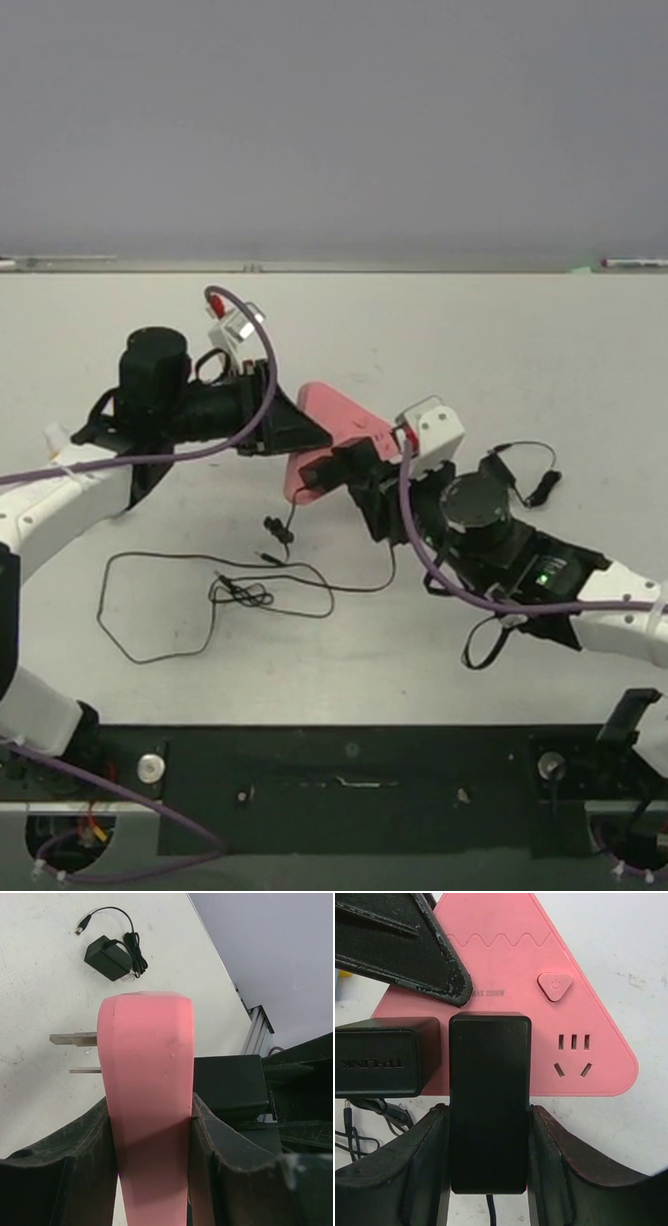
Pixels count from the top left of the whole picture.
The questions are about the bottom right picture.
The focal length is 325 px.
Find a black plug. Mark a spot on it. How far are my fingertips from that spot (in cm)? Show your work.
Where the fingertips would meet: pixel (489, 1111), depth ≈ 14.9 cm
Black plug: pixel (490, 1095), depth ≈ 12.0 cm
Ahead = object depth - fingertip depth = 12.0 - 14.9 = -2.9 cm
Right of the fingertips ≈ 0.1 cm
Down from the fingertips ≈ -0.9 cm
Distance = sqrt(ahead^2 + right^2 + down^2) = sqrt((-2.9)^2 + 0.1^2 + (-0.9)^2) = 3.0 cm
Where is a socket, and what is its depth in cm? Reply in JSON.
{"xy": [571, 1020], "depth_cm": 15.4}
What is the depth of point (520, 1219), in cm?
29.0
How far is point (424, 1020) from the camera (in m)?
0.14
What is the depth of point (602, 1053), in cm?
15.6
